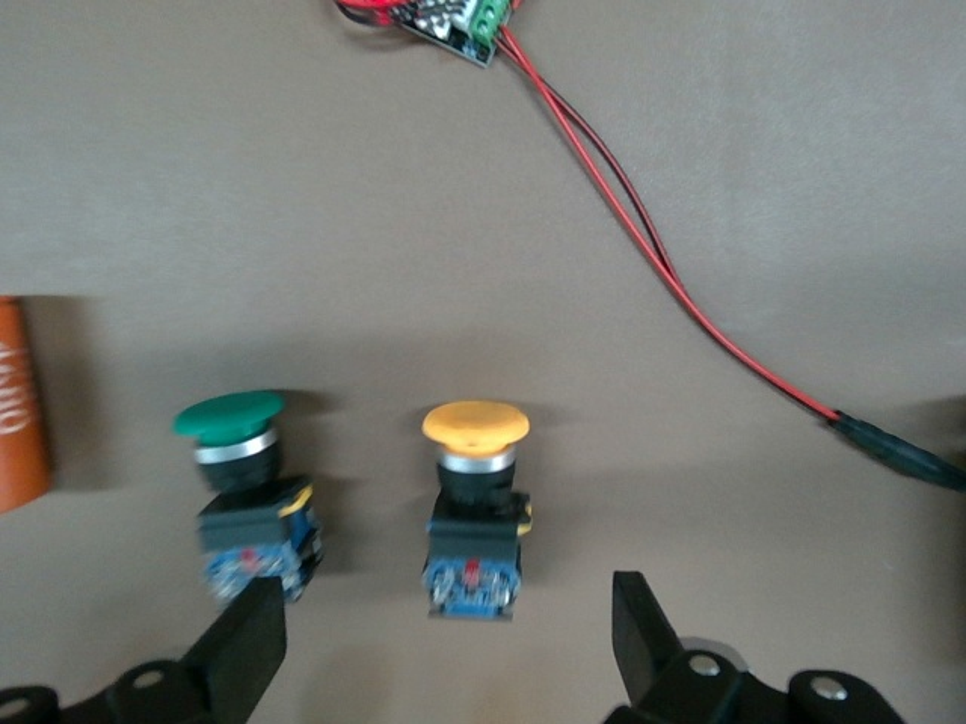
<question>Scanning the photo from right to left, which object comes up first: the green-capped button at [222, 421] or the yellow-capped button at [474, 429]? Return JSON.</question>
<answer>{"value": "the yellow-capped button"}</answer>
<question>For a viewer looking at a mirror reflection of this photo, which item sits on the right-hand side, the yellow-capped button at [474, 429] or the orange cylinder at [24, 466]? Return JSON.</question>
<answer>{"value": "the orange cylinder"}</answer>
